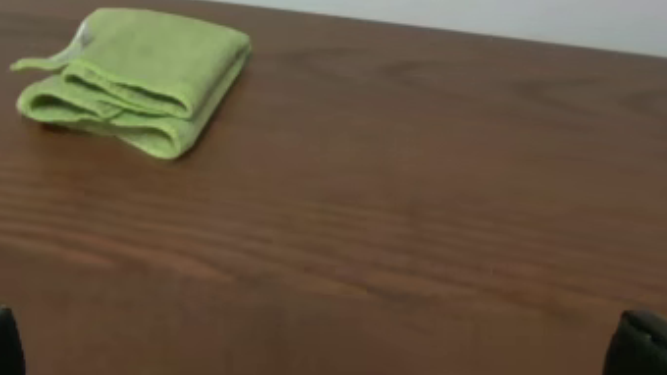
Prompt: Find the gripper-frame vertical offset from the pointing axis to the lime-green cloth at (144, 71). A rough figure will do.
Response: 8 cm down

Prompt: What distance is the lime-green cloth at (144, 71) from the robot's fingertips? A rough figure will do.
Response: 34 cm

